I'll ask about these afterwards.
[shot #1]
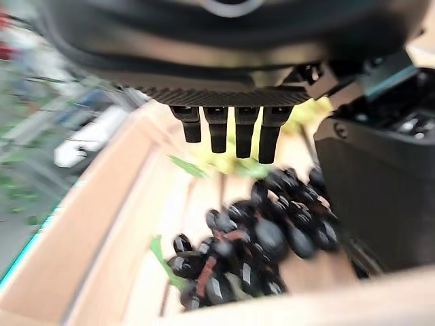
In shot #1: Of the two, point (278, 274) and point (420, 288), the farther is point (278, 274).
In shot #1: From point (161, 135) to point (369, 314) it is 43.5cm.
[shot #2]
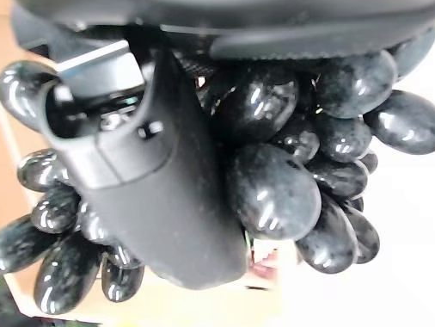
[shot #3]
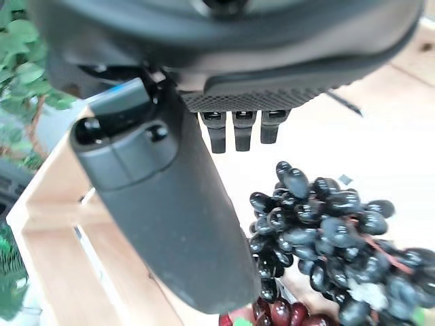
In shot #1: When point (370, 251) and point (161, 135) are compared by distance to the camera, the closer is point (370, 251).
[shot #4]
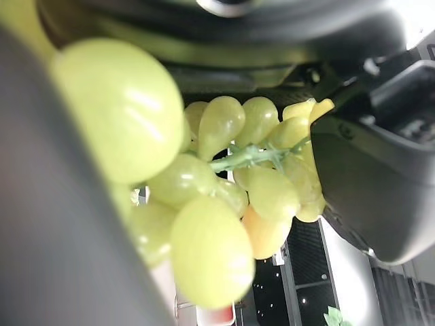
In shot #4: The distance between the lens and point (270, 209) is 7.7cm.
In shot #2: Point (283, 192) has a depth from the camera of 6.6cm.
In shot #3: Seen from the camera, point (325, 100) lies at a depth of 21.8cm.
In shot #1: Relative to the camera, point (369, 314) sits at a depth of 5.9cm.
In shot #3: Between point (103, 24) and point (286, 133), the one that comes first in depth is point (103, 24).
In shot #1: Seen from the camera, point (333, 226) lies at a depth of 15.4cm.
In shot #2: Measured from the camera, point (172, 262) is 7.5cm away.
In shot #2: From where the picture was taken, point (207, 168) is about 6.9cm away.
